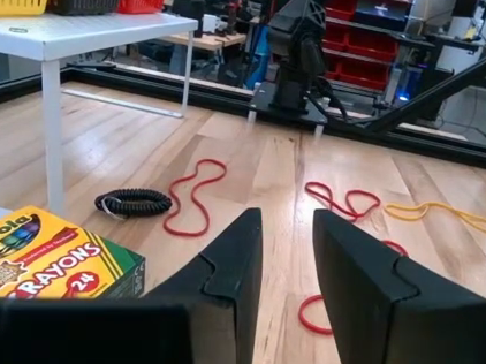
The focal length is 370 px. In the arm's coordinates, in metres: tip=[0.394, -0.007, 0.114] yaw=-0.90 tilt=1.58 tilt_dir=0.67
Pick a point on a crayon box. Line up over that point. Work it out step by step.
Crayon box: at (23, 255)
Spot straight below the gripper: below the picture
Gap right in the picture ≈ -0.129 m
Gap up in the picture ≈ 0.081 m
Picture right, in the arm's axes = (cos(yaw), sin(yaw)) = (cos(-0.90), sin(-0.90)) = (0.622, -0.783)
Picture up, in the arm's axes = (-sin(yaw), cos(yaw)) = (0.783, 0.622)
Move = gap right × picture right + gap up × picture up = -0.129 × (0.622, -0.783) + 0.081 × (0.783, 0.622) = (-0.017, 0.151) m
Goal = tip + move = (0.394, -0.007) + (-0.017, 0.151) = (0.377, 0.144) m
Length of the move = √((-0.017)² + 0.151²) = 0.152 m
Already lined up (within 0.02 m)? 0.152 ≥ 0.02, so no
